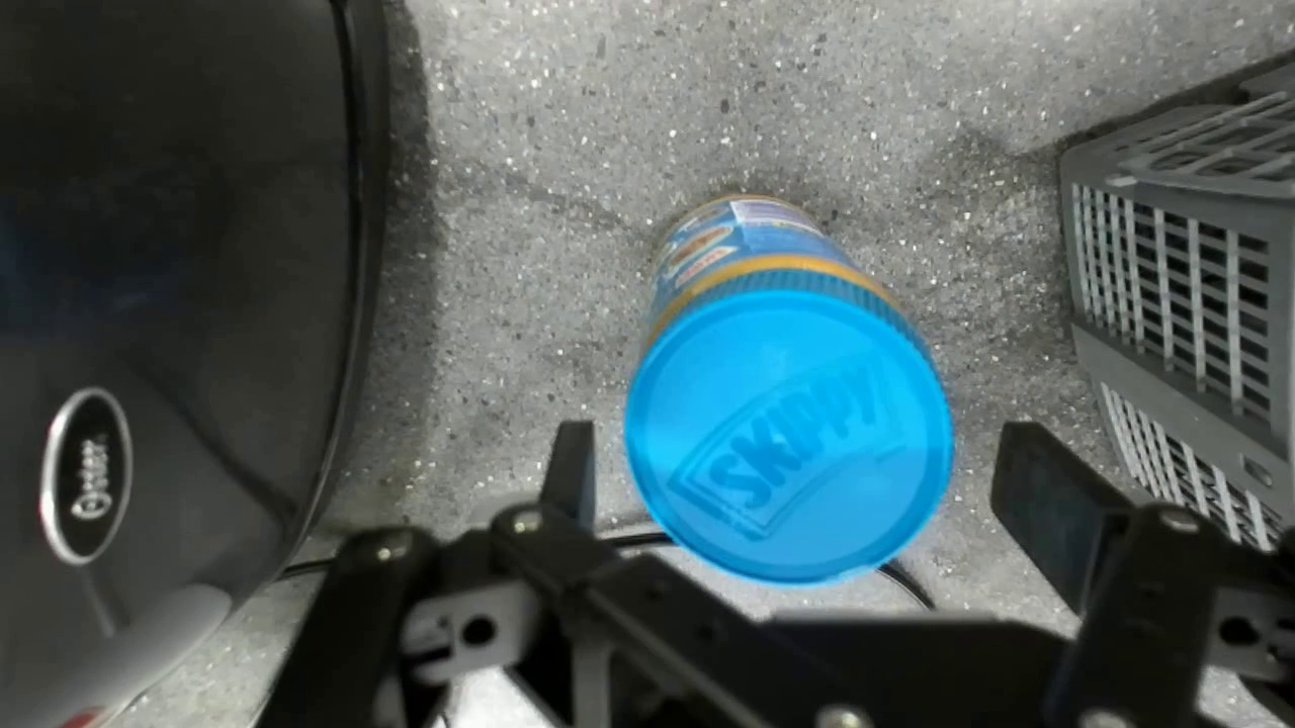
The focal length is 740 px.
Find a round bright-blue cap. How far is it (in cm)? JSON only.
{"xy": [789, 436], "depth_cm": 16.1}
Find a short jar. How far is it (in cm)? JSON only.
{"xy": [723, 238], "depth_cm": 20.7}
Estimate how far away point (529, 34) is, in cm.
25.2
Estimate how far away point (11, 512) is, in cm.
13.8
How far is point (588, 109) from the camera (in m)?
0.261
